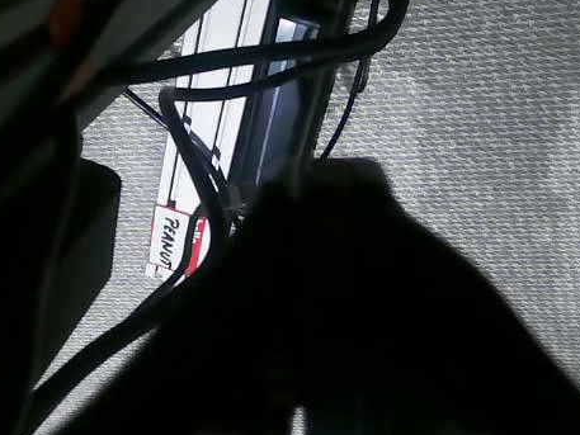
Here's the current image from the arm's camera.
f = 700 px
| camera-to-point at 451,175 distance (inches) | 24.3 |
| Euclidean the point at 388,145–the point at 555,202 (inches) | 6.3 |
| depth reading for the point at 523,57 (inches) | 21.5 |
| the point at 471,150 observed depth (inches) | 23.6 |
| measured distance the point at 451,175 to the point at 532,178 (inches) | 2.8 |
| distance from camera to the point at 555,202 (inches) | 24.2 |
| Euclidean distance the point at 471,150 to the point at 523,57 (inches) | 3.6 |
